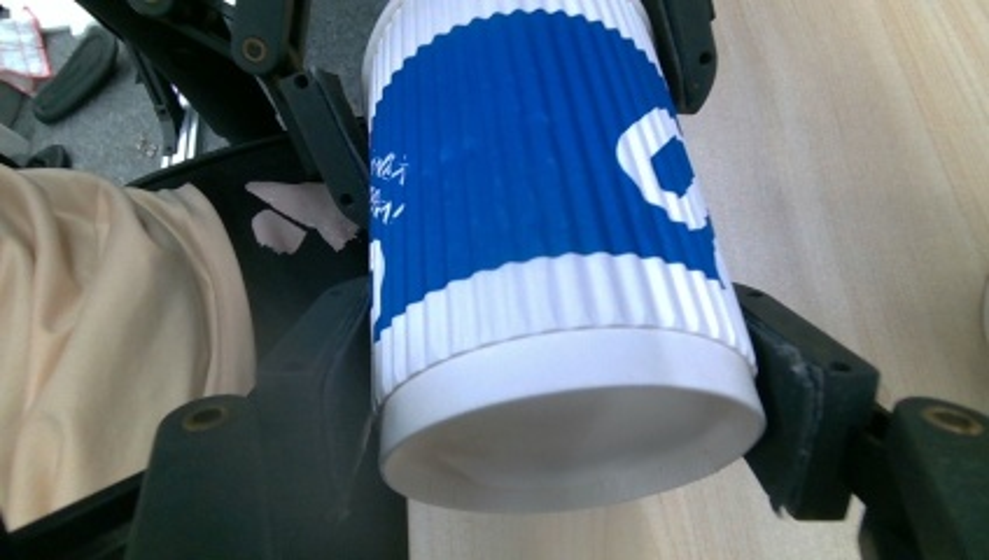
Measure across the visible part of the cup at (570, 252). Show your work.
True size ≈ 4.9 cm
Endpoints: (372, 258), (717, 248)
Size in pixels = √((717 - 372)² + (258 - 248)²) = 345 px
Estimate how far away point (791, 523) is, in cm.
14.6
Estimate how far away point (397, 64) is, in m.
0.088
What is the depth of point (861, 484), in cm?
6.6
